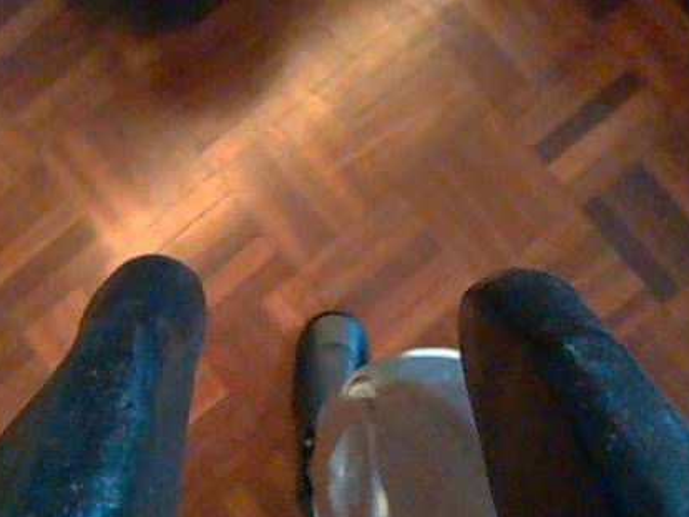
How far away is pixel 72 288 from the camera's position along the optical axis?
2.133ft

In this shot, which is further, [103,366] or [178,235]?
[178,235]

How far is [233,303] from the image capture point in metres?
0.651

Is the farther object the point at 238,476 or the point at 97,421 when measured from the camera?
the point at 238,476

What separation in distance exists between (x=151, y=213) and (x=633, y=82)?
0.481m

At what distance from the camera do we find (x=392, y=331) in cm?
65.7

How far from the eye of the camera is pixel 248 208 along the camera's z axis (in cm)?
65.3

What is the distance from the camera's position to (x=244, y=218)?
0.653 m

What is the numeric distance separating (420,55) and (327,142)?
12.3cm

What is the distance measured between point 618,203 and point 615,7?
0.187m

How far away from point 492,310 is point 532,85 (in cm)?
61.5

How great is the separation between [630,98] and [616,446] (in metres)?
0.670

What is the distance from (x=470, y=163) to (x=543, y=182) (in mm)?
72

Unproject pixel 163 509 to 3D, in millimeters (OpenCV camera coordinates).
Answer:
(-19, 27, 69)

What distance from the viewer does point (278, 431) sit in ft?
2.124

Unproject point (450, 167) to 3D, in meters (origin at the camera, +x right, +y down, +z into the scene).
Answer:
(0.101, -0.087, 0.660)

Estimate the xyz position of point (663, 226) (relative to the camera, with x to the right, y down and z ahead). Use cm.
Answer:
(30.1, -2.9, 66.6)

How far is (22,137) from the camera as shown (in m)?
0.652

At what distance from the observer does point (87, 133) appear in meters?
0.653

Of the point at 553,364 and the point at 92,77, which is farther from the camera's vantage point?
the point at 92,77

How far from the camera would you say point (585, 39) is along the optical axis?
665 mm
